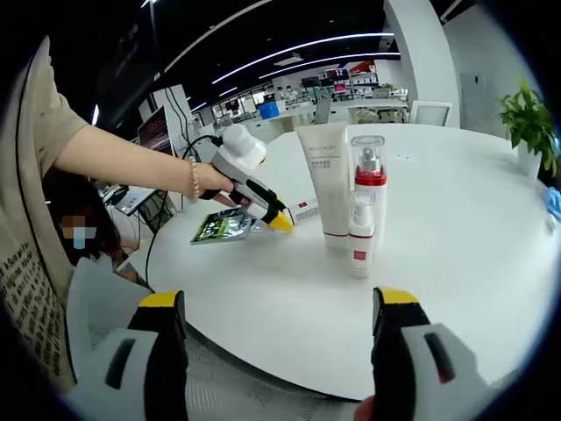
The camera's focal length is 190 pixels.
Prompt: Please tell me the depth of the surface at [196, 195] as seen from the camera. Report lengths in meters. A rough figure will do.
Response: 0.26

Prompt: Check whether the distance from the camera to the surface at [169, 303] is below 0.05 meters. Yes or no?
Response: no

